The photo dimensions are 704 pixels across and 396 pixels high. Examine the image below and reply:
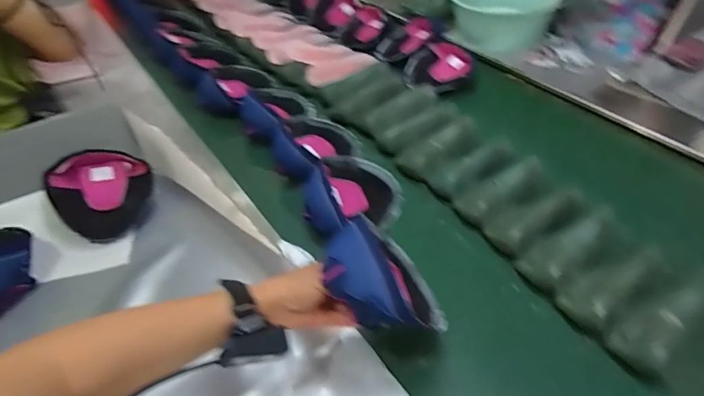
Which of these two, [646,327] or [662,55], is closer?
[646,327]

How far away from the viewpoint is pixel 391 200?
2.713 ft

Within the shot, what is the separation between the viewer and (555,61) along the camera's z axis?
115.0 cm

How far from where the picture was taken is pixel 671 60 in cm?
113.2

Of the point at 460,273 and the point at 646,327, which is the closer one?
the point at 646,327

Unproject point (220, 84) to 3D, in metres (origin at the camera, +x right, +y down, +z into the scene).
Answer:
(-0.328, -0.282, 1.111)

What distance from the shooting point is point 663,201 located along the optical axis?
77.1 centimetres

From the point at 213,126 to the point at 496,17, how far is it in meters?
0.838

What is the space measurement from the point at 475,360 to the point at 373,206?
0.354 metres

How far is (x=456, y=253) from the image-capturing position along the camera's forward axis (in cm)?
75.2

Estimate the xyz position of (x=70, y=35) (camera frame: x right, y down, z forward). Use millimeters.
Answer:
(-540, -310, 871)

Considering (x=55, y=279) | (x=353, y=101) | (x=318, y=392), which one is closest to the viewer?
(x=318, y=392)

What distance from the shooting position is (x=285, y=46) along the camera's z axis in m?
1.251

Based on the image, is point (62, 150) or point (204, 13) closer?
point (62, 150)

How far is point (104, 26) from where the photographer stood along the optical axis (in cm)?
149.2

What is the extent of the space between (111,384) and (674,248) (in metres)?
0.808

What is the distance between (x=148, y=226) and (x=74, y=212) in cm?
12.1

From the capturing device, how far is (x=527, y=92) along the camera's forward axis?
109.7cm

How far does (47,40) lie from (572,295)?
1.045 meters

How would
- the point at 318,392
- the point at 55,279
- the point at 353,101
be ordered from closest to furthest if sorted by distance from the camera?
the point at 318,392 < the point at 55,279 < the point at 353,101

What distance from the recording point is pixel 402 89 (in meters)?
1.044

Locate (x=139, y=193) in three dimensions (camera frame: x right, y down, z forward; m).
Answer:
(-0.390, -0.007, 0.811)

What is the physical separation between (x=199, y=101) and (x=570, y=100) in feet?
3.018
